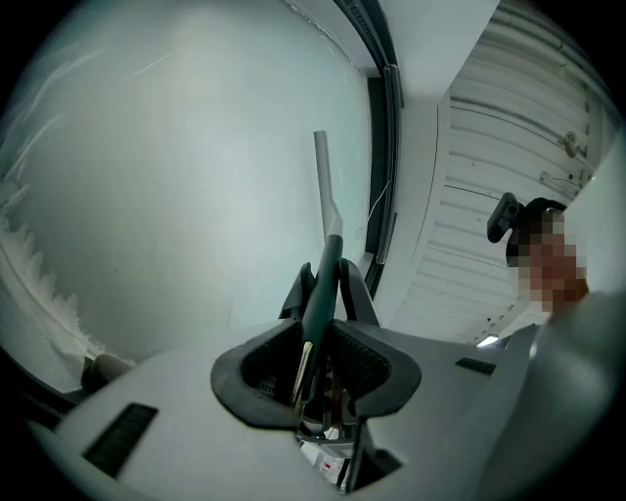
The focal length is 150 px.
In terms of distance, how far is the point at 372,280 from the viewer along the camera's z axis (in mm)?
633

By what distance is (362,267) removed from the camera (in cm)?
67.3

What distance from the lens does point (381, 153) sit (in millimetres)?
416

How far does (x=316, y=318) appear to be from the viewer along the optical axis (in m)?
0.098
